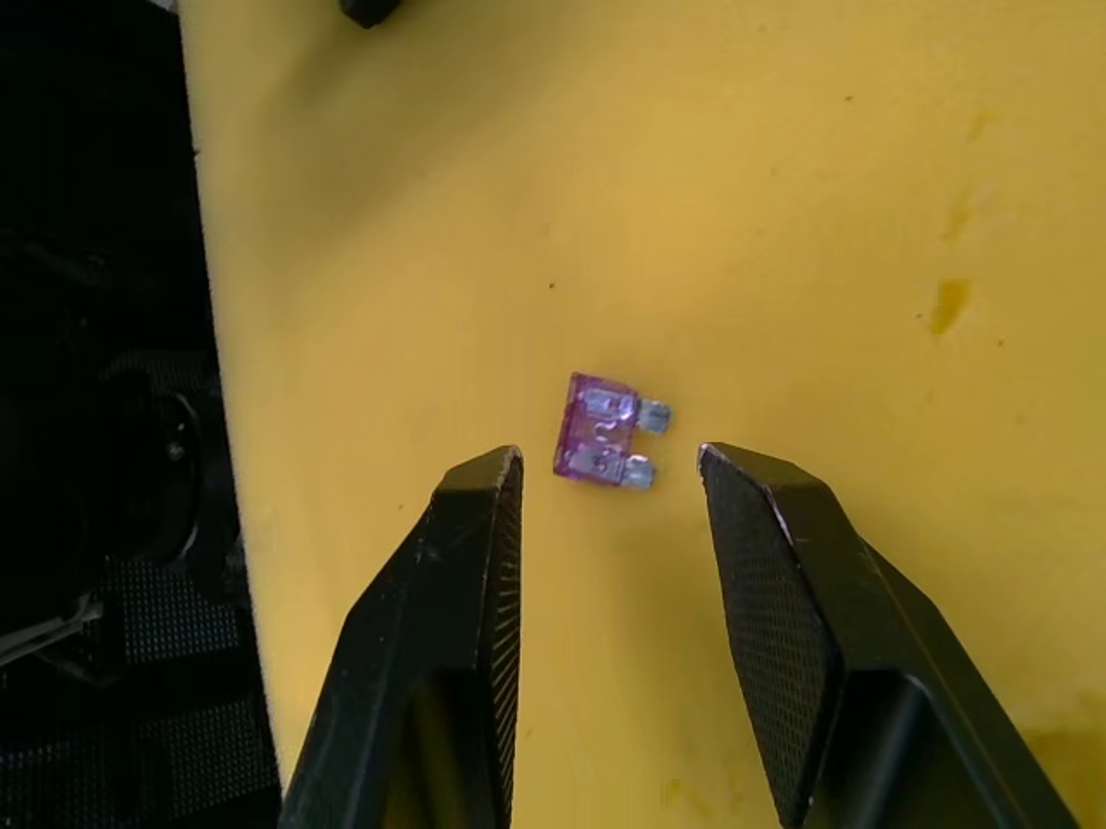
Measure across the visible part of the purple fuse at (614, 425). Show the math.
True size ≈ 1.7 cm
Edges: (603, 484), (623, 385)
Apparent size = √((623 − 603)² + (484 − 385)²) = 101 px
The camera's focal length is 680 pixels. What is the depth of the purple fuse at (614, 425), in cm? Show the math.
Distance = focal length × true size / apparent size = 680 × 1.7 / 101 = 11.4 cm
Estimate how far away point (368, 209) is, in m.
0.175
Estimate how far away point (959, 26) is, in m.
0.095
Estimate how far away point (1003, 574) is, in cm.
8.5
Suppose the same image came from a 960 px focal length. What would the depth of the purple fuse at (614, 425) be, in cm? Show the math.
Distance = focal length × true size / apparent size = 960 × 1.7 / 101 = 16.2 cm
